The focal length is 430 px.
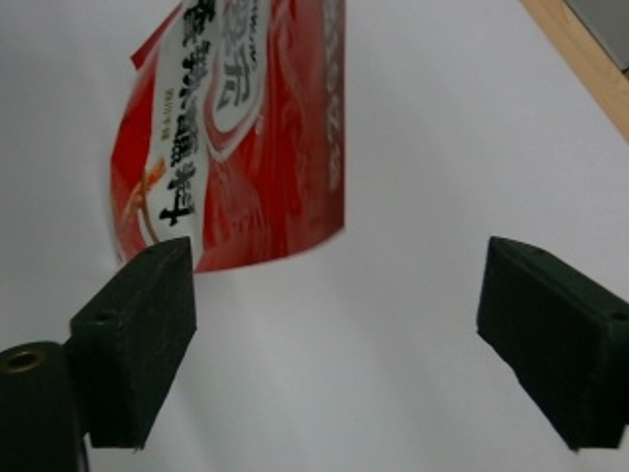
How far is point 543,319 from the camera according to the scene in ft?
0.27

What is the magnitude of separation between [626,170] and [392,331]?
0.26 metres

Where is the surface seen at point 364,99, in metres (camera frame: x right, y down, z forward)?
(0.039, -0.107, 0.336)

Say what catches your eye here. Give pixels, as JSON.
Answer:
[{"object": "packet", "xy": [268, 128]}]

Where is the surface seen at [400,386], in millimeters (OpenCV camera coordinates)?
(50, 89, 254)

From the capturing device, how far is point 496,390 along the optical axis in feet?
0.87

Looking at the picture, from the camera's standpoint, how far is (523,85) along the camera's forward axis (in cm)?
37.7

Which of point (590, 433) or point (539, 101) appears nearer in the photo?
point (590, 433)

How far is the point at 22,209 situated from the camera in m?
0.25

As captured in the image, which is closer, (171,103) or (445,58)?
(171,103)

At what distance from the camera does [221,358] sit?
0.787 feet

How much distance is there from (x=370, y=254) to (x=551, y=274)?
20.2 cm

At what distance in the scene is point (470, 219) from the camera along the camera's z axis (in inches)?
12.25

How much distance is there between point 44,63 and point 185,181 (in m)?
0.20

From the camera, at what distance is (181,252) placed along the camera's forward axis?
89 millimetres

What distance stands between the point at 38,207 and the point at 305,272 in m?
0.17

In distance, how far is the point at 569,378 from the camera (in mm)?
75

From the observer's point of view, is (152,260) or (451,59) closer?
(152,260)
